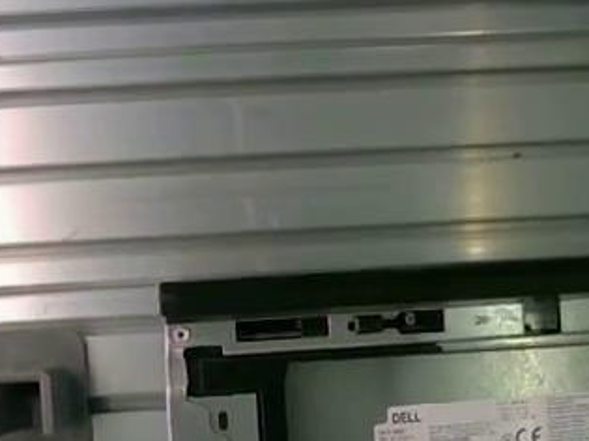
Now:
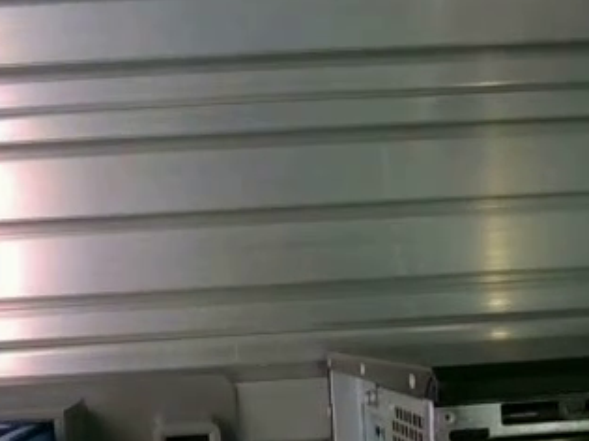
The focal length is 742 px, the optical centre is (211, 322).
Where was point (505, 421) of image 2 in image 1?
[240, 338]
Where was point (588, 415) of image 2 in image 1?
[323, 333]
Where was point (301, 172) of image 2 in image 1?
[155, 127]
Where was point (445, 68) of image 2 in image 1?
[301, 22]
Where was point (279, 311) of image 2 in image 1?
[132, 265]
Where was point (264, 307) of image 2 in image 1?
[117, 261]
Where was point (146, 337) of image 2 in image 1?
out of view
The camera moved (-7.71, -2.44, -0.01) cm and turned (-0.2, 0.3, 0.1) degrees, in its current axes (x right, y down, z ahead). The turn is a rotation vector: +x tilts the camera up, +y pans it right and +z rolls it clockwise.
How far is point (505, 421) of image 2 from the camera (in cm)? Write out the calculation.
Same point in image 1: (240, 338)
Lens distortion: small
Corrected for the turn = (240, 338) rotated by (0.2, -0.3, -0.1) degrees = (236, 335)
Shift in x = 236 - 505 = -269 px
Pixels from centre = 236 - 211 = 25 px
Depth = (focal length * move right - pixels from centre * move ahead) / shift = (742 * (-7.71) - 25 * (-0.01)) / (-269) = (-5720.82 - (-0.25)) / (-269) = -5720.57 / (-269) = 21.3 cm
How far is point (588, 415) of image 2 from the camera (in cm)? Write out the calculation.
Same point in image 1: (323, 333)
Lens distortion: small
Corrected for the turn = (323, 333) rotated by (0.2, -0.3, -0.1) degrees = (319, 330)
Shift in x = 319 - 588 = -269 px
Pixels from centre = 319 - 211 = 108 px
Depth = (focal length * move right - pixels from centre * move ahead) / shift = (742 * (-7.71) - 108 * (-0.01)) / (-269) = (-5720.82 - (-1.08)) / (-269) = -5719.74 / (-269) = 21.3 cm
